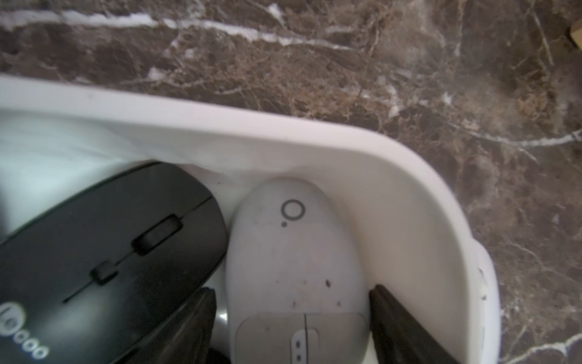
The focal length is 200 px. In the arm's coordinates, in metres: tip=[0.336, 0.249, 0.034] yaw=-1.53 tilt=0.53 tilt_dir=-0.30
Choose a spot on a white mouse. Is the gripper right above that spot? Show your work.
White mouse: at (293, 251)
Where the gripper would land: (290, 299)
Gap right in the image ≈ -0.002 m
Gap up in the image ≈ 0.025 m
Image right, in the arm's axes = (cos(yaw), sin(yaw)) = (cos(-1.53), sin(-1.53)) = (0.041, -0.999)
Image up, in the arm's axes = (-sin(yaw), cos(yaw)) = (0.999, 0.041)
Move = gap right * image right + gap up * image up = -0.002 * (0.041, -0.999) + 0.025 * (0.999, 0.041) = (0.025, 0.003) m
Target = tip + move = (0.336, 0.249) + (0.025, 0.003) = (0.361, 0.252) m
Length of the move = sqrt(0.025^2 + 0.003^2) = 0.025 m
Lined up (within 0.02 m)? 0.025 >= 0.02, so no
